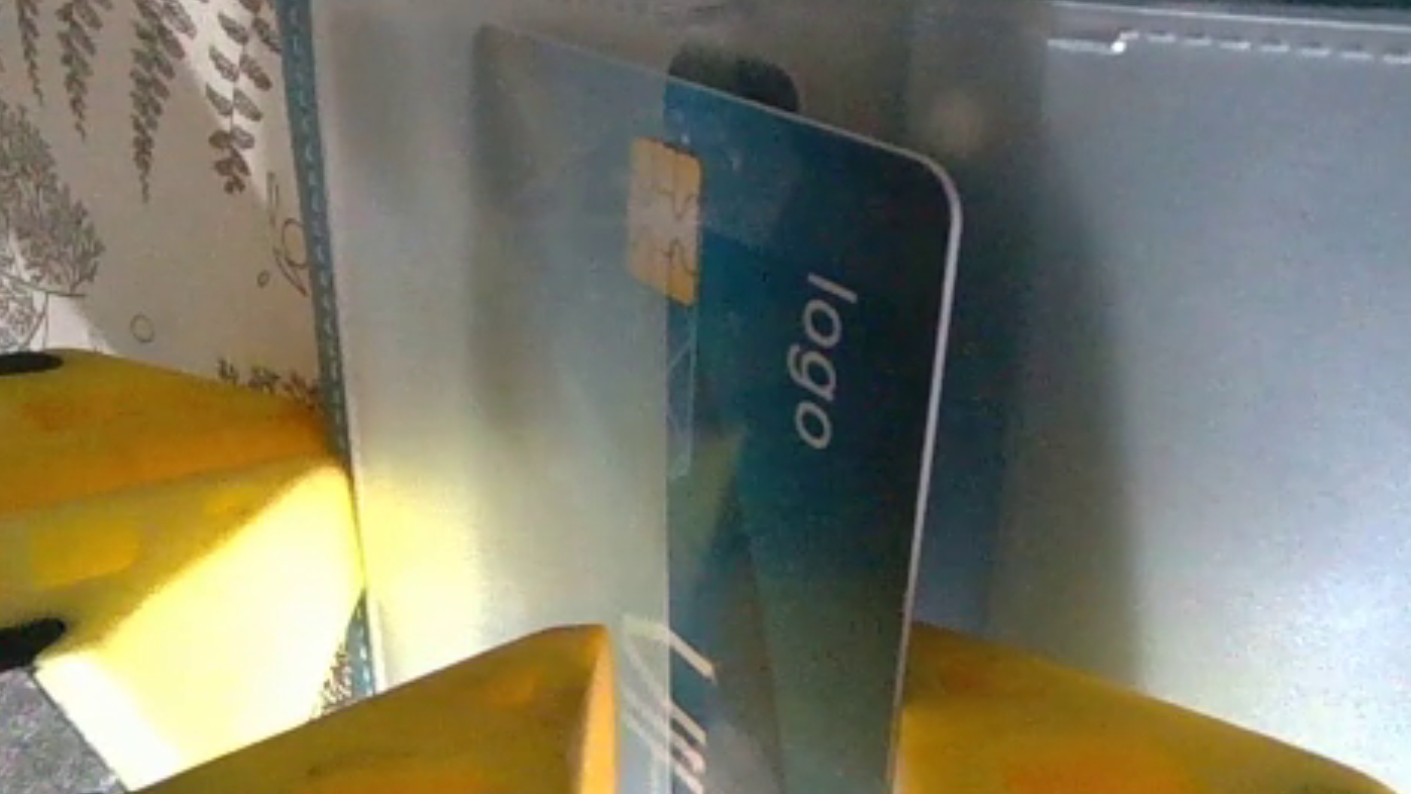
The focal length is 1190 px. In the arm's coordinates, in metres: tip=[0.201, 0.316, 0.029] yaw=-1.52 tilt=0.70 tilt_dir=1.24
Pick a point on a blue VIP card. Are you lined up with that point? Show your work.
Blue VIP card: pixel (743, 265)
Where the gripper would land, going straight down: (735, 683)
Offset right in the picture ≈ 0.003 m
Offset up in the picture ≈ 0.035 m
Picture right, in the arm's axes = (cos(yaw), sin(yaw)) = (cos(-1.52), sin(-1.52)) = (0.051, -0.999)
Picture up, in the arm's axes = (-sin(yaw), cos(yaw)) = (0.999, 0.051)
Move = offset right × picture right + offset up × picture up = 0.003 × (0.051, -0.999) + 0.035 × (0.999, 0.051) = (0.035, -0.001) m
Target = tip + move = (0.201, 0.316) + (0.035, -0.001) = (0.236, 0.315) m
Length of the move = √(0.035² + (-0.001)²) = 0.035 m
Lined up (within 0.02 m)? 0.035 ≥ 0.02, so no
